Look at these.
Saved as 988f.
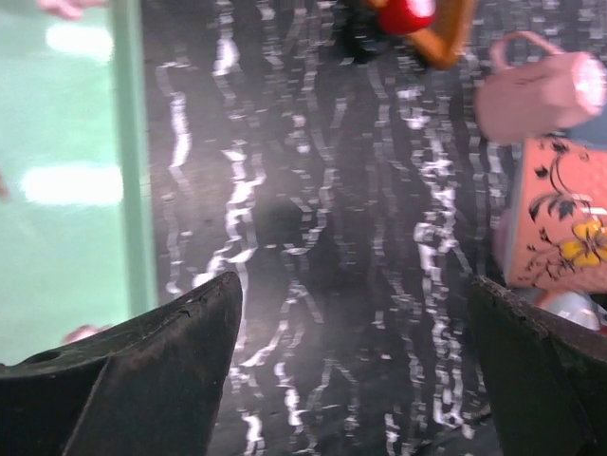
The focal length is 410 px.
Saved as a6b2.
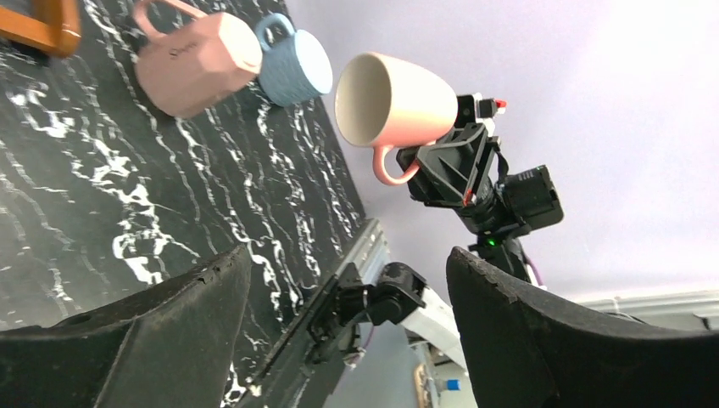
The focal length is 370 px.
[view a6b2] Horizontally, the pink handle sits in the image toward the left.
